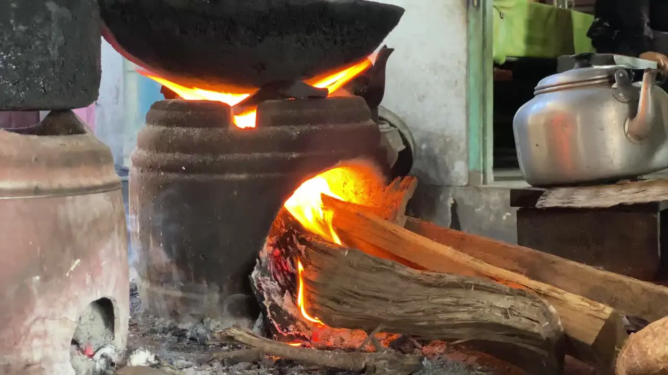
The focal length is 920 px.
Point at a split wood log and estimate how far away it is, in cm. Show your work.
Position in the image: (429, 254)
Edge pixels: (324, 203), (624, 339)
Size in the image = sqrt((624 - 324)^2 + (339 - 203)^2) = 329 px
Physical size ≈ 36.9 cm
Distance from the camera = focal length * physical size / size in the image = 920 * 36.9 / 329 = 103.2 cm
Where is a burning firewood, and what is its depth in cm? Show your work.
Position in the image: (395, 294)
Edge pixels: (259, 262), (561, 334)
Size in the image = sqrt((561 - 259)^2 + (334 - 262)^2) = 310 px
Physical size ≈ 36.0 cm
Distance from the camera = focal length * physical size / size in the image = 920 * 36.0 / 310 = 106.8 cm
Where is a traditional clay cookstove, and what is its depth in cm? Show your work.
Position in the image: (226, 195)
Edge pixels: (140, 295), (350, 97)
Size in the image = sqrt((350 - 140)^2 + (295 - 97)^2) = 289 px
Physical size ≈ 36.1 cm
Distance from the camera = focal length * physical size / size in the image = 920 * 36.1 / 289 = 114.9 cm
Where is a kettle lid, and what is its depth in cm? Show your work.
Position in the image: (579, 76)
Edge pixels: (536, 86), (628, 66)
Size in the image = sqrt((628 - 536)^2 + (86 - 66)^2) = 94 px
Physical size ≈ 11.9 cm
Distance from the camera = focal length * physical size / size in the image = 920 * 11.9 / 94 = 116.5 cm
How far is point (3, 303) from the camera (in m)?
0.896
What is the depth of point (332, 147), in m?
1.163
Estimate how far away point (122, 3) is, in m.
1.065
